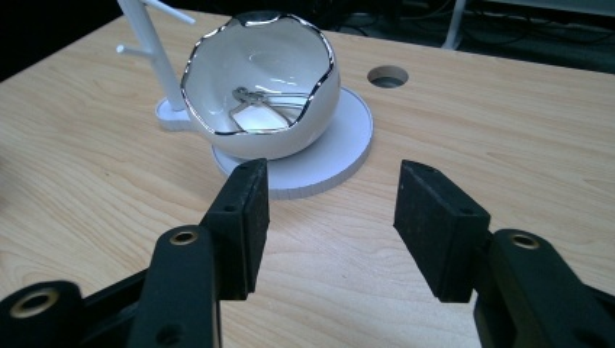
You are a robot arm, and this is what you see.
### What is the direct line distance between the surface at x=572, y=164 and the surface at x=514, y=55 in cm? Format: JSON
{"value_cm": 151.0}

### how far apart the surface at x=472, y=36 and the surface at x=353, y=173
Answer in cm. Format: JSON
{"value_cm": 169.4}

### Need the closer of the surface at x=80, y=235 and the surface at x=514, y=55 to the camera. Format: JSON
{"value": "surface at x=80, y=235"}

